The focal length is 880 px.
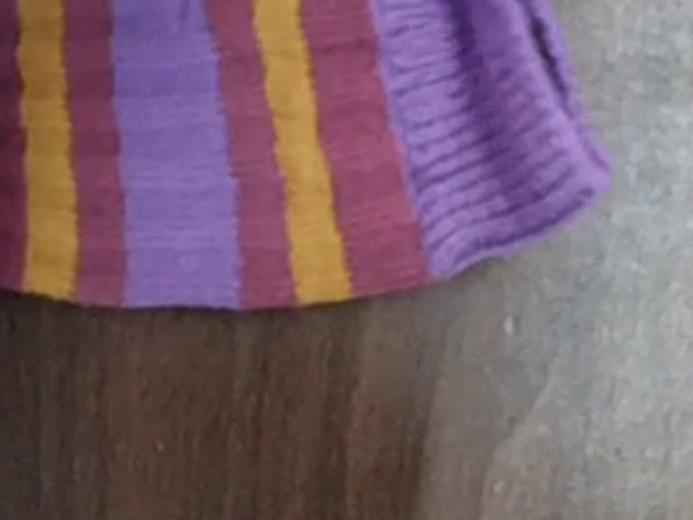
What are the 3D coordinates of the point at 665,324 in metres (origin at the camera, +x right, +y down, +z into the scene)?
(0.065, 0.013, 0.172)

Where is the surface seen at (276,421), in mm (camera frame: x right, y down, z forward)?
(-14, 32, 174)

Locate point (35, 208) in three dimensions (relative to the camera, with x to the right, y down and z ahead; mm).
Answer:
(-62, -10, 170)

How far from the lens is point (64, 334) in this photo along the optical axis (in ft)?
0.573

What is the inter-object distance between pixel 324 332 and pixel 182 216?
36mm

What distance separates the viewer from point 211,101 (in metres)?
0.167

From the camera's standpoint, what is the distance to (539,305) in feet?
0.566

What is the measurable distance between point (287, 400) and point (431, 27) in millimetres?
78

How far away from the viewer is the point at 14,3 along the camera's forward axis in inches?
6.58

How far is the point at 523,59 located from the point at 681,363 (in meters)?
0.070

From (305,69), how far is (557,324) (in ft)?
0.230

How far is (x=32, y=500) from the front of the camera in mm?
175

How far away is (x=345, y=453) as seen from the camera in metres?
0.173

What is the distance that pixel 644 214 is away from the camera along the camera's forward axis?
17.2 cm

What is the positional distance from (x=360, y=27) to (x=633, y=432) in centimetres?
9.7

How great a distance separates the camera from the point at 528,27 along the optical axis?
15.9 centimetres

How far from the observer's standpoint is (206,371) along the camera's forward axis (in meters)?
0.174

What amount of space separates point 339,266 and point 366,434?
3.4 cm
